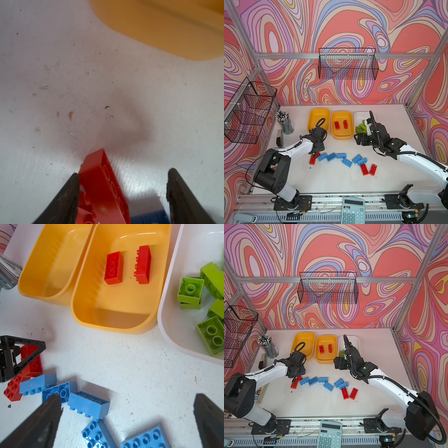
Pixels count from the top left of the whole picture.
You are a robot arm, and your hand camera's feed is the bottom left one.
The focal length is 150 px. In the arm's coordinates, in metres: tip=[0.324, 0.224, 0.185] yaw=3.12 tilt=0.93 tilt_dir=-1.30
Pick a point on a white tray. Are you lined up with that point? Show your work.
White tray: at (175, 344)
Going straight down, the gripper lands at: (163, 391)
Offset right in the image ≈ 0.031 m
Offset up in the image ≈ 0.054 m
Image right, in the arm's axes = (cos(yaw), sin(yaw)) = (cos(3.12), sin(3.12)) = (-1.000, 0.022)
Image up, in the arm's axes = (-sin(yaw), cos(yaw)) = (-0.022, -1.000)
Move = offset right × image right + offset up × image up = 0.031 × (-1.000, 0.022) + 0.054 × (-0.022, -1.000) = (-0.032, -0.053) m
Target = tip + move = (0.324, 0.224) + (-0.032, -0.053) = (0.292, 0.171) m
Distance to move = √((-0.032)² + (-0.053)²) = 0.062 m
Lined up (within 0.02 m)? 0.062 ≥ 0.02, so no
